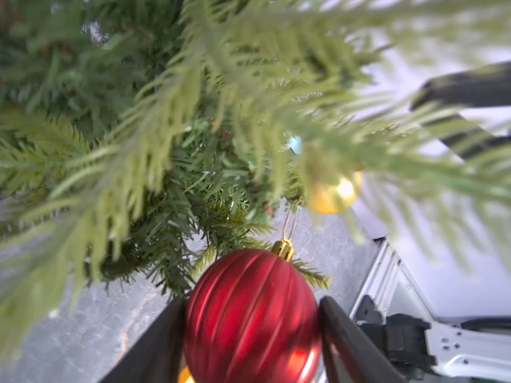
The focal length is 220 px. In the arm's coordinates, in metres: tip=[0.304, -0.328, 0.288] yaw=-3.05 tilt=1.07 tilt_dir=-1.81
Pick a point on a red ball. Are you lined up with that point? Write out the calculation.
Red ball: pixel (249, 314)
Spot straight below the gripper: (247, 310)
Offset right in the image ~ -0.012 m
Offset up in the image ~ -0.002 m
Image right, in the arm's axes = (cos(yaw), sin(yaw)) = (cos(-3.05), sin(-3.05)) = (-0.996, -0.091)
Image up, in the arm's axes = (-sin(yaw), cos(yaw)) = (0.091, -0.996)
Move = offset right * image right + offset up * image up = -0.012 * (-0.996, -0.091) + (-0.002) * (0.091, -0.996) = (0.012, 0.003) m
Target = tip + move = (0.304, -0.328) + (0.012, 0.003) = (0.316, -0.325) m
Distance to move = sqrt(0.012**2 + 0.003**2) = 0.012 m
Lined up (within 0.02 m)? 0.012 < 0.02, so yes
